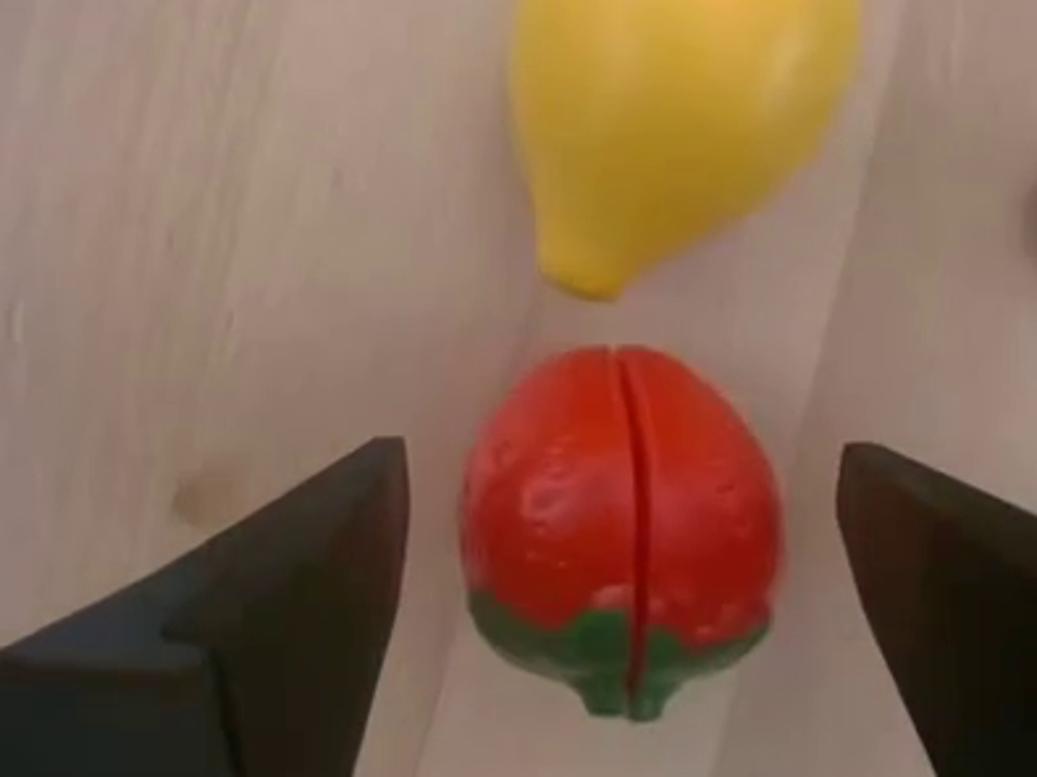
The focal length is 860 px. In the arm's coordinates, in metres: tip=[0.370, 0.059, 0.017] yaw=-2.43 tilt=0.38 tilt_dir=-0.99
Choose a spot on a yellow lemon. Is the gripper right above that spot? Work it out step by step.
Yellow lemon: pixel (683, 69)
Going straight down, the gripper lands at: (617, 504)
Offset right in the picture ≈ 0.005 m
Offset up in the picture ≈ 0.051 m
Picture right, in the arm's axes = (cos(yaw), sin(yaw)) = (cos(-2.43), sin(-2.43)) = (-0.757, -0.653)
Picture up, in the arm's axes = (-sin(yaw), cos(yaw)) = (0.653, -0.757)
Move = offset right × picture right + offset up × picture up = 0.005 × (-0.757, -0.653) + 0.051 × (0.653, -0.757) = (0.030, -0.042) m
Target = tip + move = (0.370, 0.059) + (0.030, -0.042) = (0.400, 0.017) m
Distance to move = √(0.030² + (-0.042)²) = 0.052 m
Lined up (within 0.02 m)? 0.052 ≥ 0.02, so no
